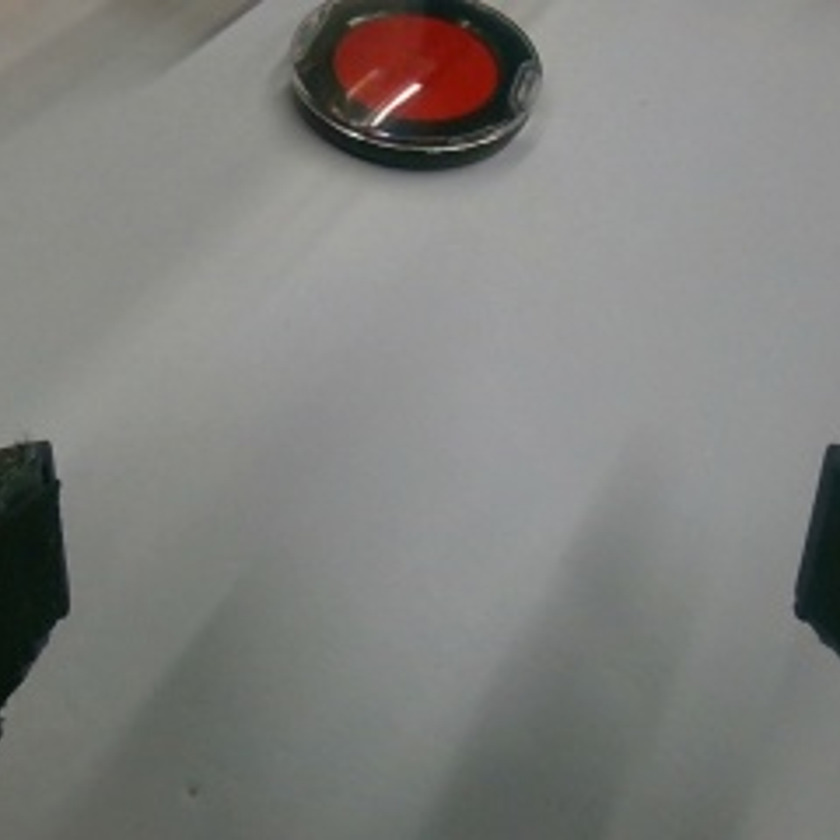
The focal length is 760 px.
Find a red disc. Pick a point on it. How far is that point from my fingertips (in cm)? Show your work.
Where the fingertips would meet: pixel (433, 463), depth ≈ 11.2 cm
Red disc: pixel (411, 61), depth ≈ 18.9 cm
Ahead = object depth - fingertip depth = 18.9 - 11.2 = 7.7 cm
Right of the fingertips ≈ 0.2 cm
Down from the fingertips ≈ -9.6 cm
Straight-line distance = sqrt(ahead^2 + right^2 + down^2) = sqrt(7.7^2 + 0.2^2 + (-9.6)^2) = 12.3 cm
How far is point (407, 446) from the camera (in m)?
0.141
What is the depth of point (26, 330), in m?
0.150
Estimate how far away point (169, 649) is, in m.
0.120
